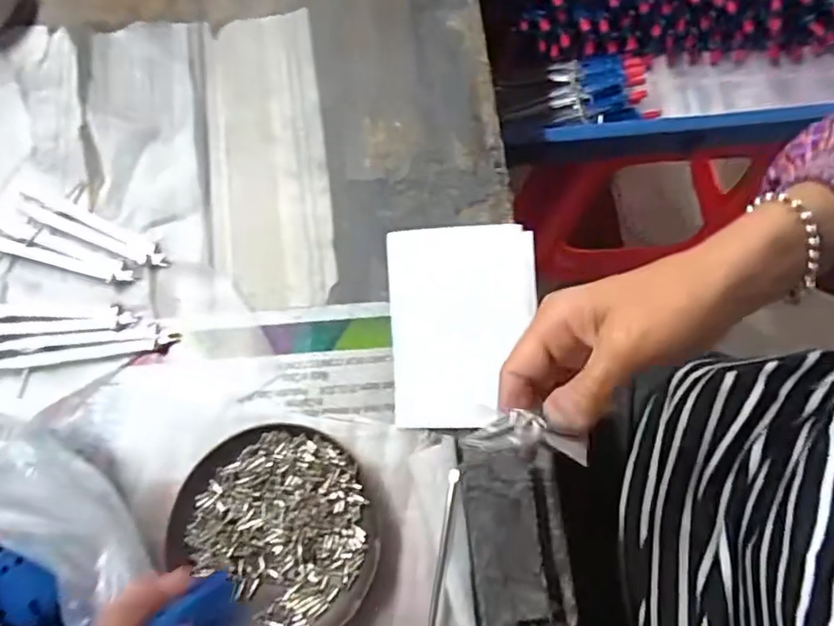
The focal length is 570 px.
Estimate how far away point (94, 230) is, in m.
0.39
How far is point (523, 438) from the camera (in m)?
0.24
